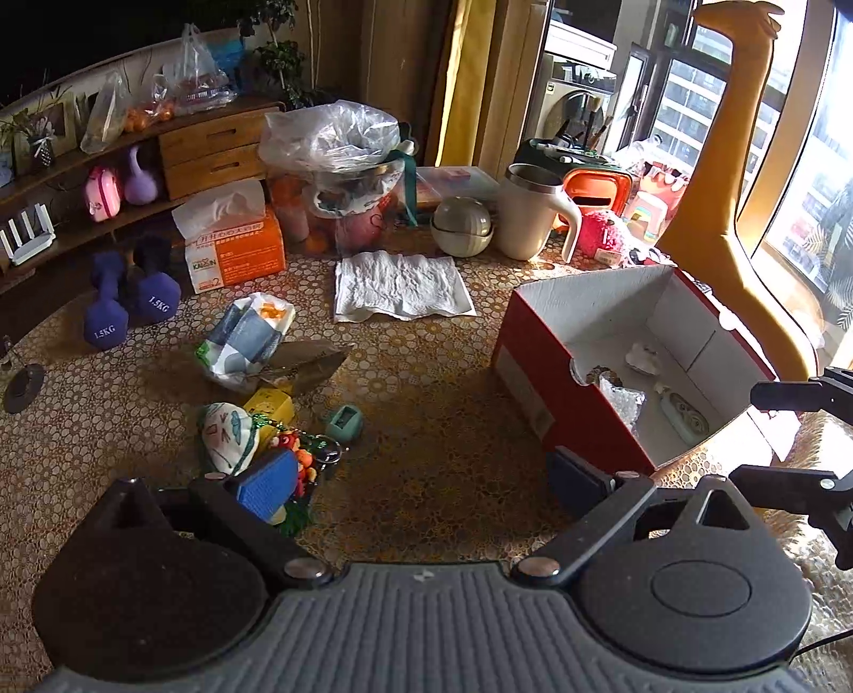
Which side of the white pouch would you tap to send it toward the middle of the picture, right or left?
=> left
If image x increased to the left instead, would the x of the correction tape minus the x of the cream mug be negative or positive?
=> negative
